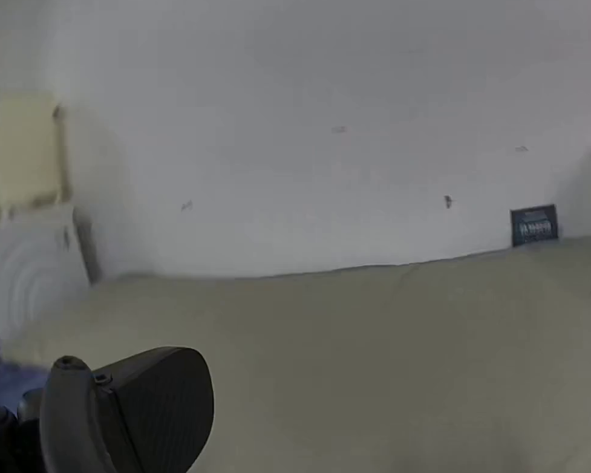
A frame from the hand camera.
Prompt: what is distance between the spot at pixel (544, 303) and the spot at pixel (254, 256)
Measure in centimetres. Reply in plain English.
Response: My estimate is 98.2 centimetres.

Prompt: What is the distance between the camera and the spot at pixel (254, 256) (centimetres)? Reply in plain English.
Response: Close to 130.6 centimetres.

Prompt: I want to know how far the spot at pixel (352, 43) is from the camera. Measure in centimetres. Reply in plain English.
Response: Roughly 100.4 centimetres.

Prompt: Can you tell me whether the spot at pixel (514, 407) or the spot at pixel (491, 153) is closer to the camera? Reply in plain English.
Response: The spot at pixel (514, 407) is closer.

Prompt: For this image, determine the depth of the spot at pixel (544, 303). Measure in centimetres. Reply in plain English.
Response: That's 60.3 centimetres.

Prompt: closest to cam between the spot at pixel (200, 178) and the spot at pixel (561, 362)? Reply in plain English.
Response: The spot at pixel (561, 362) is closer to the camera.

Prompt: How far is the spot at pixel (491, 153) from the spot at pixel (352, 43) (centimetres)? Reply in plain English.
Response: About 60.2 centimetres.

